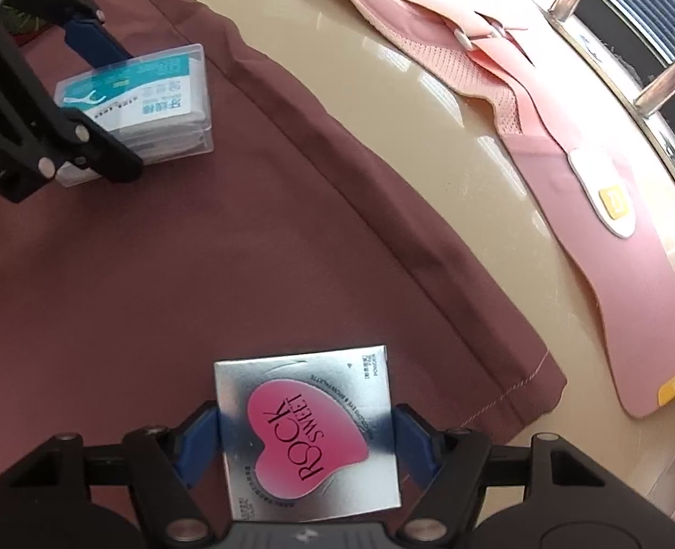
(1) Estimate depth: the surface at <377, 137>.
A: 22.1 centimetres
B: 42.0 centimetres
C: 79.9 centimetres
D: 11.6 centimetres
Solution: A
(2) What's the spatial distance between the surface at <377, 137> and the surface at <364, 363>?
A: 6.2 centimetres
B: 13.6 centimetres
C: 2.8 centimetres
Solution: B
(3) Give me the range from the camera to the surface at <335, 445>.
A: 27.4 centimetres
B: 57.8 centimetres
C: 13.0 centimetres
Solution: C
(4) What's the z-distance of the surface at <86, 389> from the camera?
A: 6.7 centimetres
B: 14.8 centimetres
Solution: B
